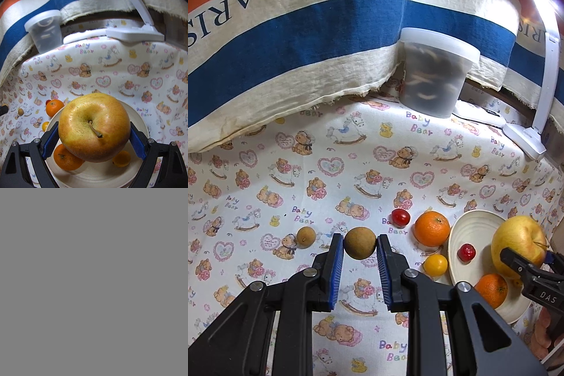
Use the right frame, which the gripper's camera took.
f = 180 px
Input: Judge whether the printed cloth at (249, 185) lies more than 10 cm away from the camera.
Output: Yes
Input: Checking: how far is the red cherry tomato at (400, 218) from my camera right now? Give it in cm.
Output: I'd estimate 24.5 cm.
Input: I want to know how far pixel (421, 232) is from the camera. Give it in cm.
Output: Maybe 22.0 cm.
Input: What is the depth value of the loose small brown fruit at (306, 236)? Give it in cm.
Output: About 19.3 cm.
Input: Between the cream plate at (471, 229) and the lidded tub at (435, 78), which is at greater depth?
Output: The cream plate, I'd say.
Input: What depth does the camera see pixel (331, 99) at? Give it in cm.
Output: Depth: 15.8 cm.
